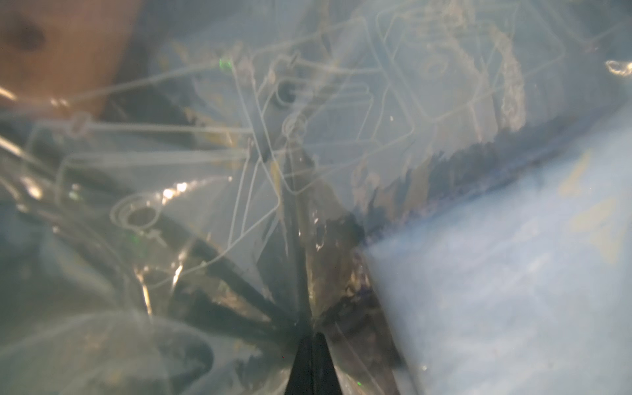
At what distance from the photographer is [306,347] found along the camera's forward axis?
0.264 feet

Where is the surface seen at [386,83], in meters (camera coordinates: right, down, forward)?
(0.027, -0.041, 0.082)

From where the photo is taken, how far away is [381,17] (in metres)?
0.079

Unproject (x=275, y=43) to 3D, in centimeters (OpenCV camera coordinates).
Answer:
(-1.2, -4.7, 7.1)

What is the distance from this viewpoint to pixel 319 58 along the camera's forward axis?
0.075 m

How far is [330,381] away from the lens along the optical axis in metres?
0.066

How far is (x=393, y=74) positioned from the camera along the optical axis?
8.3 centimetres

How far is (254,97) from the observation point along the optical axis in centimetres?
7.1

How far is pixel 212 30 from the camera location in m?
0.066

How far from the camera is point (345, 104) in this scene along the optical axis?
7.8 centimetres

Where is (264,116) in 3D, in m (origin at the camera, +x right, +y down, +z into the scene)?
(-0.016, -0.025, 0.072)

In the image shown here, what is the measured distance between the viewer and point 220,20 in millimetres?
65
